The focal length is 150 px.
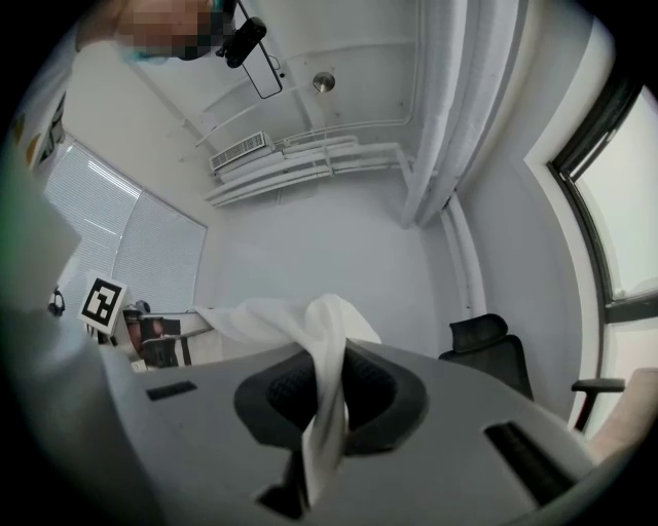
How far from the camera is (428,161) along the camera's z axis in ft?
2.666

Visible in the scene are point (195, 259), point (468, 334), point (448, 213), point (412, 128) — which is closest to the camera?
point (468, 334)

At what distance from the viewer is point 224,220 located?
2429mm

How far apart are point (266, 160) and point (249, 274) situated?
4.992 ft

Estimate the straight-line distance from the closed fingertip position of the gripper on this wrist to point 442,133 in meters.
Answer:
1.101

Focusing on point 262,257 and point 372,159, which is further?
point 262,257

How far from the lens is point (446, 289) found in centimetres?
139.0

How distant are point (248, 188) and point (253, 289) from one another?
4.695 ft

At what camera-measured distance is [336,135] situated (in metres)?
1.731

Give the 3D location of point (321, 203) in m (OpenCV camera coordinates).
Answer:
(-0.157, -0.775, 2.047)

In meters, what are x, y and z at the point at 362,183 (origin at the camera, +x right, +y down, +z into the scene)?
(0.413, -1.077, 2.014)

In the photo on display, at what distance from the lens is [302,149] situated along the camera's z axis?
1.721 meters

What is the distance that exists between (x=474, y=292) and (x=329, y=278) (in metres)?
1.349

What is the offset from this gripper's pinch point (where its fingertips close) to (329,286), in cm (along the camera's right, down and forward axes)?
(-2.8, 22.8, 157.3)

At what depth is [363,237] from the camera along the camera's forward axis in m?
1.766

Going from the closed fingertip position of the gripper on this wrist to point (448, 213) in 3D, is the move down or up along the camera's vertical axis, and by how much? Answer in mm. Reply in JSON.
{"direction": "up", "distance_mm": 487}

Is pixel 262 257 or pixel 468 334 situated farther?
pixel 262 257

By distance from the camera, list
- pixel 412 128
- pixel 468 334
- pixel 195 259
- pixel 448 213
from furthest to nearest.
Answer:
1. pixel 195 259
2. pixel 412 128
3. pixel 448 213
4. pixel 468 334

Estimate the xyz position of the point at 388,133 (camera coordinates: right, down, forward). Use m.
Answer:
(0.794, -1.834, 1.790)

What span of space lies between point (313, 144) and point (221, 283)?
2333 millimetres

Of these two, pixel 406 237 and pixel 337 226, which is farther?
pixel 337 226

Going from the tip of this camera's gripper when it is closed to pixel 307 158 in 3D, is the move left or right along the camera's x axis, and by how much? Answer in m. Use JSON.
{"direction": "left", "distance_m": 0.290}

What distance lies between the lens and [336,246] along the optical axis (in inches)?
71.11

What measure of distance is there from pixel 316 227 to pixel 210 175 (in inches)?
88.84

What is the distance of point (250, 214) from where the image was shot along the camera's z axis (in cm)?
233.0

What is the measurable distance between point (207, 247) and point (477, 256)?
3.367 m

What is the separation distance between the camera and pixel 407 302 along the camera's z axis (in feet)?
4.771
